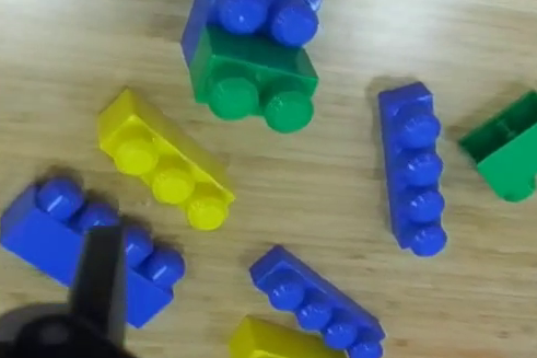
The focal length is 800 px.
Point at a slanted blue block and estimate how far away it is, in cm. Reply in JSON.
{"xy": [409, 120], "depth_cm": 51.9}
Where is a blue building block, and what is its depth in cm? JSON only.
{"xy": [331, 315], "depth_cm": 60.6}
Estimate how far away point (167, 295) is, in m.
0.572
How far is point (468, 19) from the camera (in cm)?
52.3
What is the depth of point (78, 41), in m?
0.495
